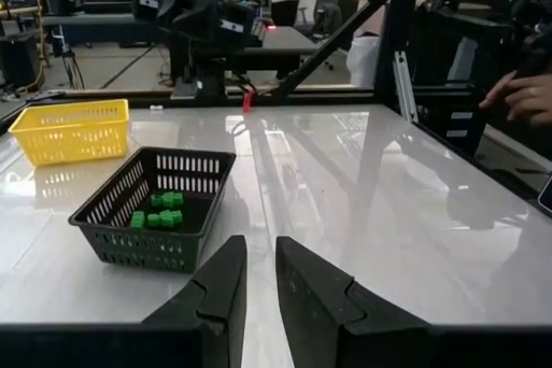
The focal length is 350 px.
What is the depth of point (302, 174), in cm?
45.6
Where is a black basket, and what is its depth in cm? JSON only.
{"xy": [130, 246], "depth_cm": 28.4}
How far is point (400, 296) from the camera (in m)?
0.277
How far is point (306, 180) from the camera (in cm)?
44.4
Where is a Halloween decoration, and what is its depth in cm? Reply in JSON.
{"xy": [167, 220], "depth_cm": 35.0}
